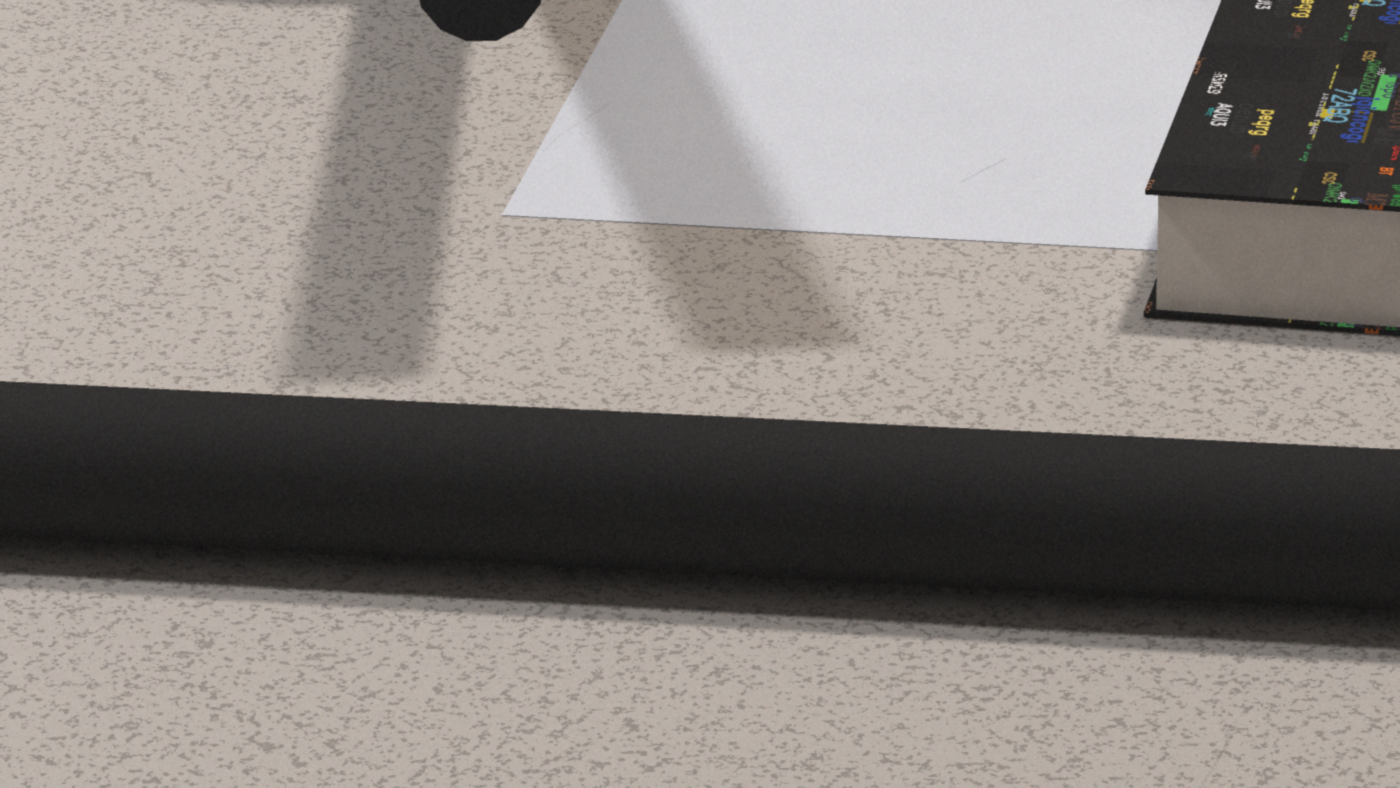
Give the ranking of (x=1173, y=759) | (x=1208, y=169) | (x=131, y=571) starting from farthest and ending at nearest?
(x=1208, y=169), (x=131, y=571), (x=1173, y=759)

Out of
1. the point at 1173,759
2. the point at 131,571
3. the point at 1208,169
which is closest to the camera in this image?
the point at 1173,759

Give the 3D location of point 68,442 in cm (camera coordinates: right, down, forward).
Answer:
(-9.8, 0.8, 84.4)

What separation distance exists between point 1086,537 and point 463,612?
97mm

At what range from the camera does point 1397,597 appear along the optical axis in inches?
32.19

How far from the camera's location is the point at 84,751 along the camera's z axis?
0.80 meters

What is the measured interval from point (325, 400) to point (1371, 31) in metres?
0.24

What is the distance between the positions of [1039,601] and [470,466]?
9.0 cm

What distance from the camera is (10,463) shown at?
845mm

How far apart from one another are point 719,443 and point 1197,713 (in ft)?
0.28

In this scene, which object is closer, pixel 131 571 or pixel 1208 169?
pixel 131 571

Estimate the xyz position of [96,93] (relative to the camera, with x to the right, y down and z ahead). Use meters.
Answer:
(-0.115, -0.057, 1.037)

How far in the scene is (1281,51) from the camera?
0.98 metres

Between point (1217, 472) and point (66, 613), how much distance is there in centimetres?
17.8

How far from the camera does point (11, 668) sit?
82.1 centimetres

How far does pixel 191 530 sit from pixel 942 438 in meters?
0.12

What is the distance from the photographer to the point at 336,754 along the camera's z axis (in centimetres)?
79.5

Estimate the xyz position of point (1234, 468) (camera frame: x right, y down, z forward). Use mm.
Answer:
(81, 11, 819)

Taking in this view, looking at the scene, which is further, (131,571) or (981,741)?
(131,571)

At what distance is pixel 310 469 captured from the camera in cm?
83.8

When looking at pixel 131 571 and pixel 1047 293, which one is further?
pixel 1047 293

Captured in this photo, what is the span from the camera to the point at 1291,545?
32.10 inches

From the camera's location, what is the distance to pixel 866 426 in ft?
2.73
